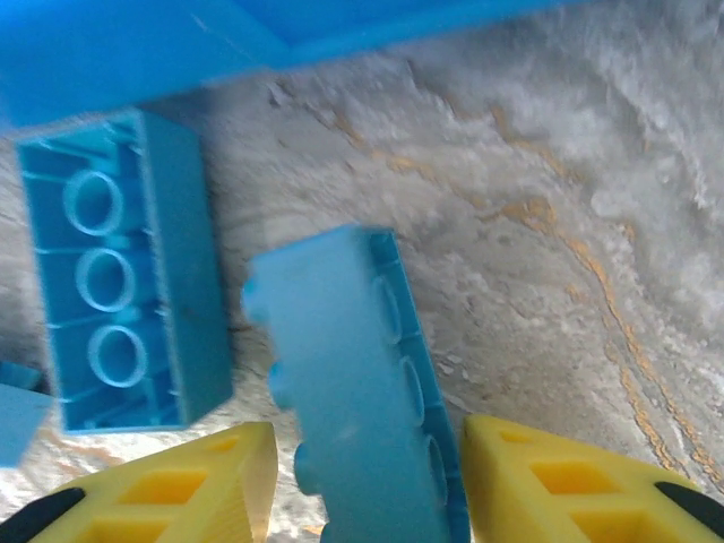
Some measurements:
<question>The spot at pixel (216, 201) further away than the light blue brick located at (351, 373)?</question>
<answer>yes</answer>
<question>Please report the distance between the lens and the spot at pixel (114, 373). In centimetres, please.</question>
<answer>9.2cm</answer>
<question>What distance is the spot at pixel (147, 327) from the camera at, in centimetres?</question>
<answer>9.1cm</answer>
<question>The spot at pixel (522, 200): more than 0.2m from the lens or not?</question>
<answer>no</answer>
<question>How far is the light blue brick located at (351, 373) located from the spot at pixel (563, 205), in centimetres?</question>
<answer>5.6cm</answer>
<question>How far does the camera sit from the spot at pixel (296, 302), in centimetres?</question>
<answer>7.1cm</answer>
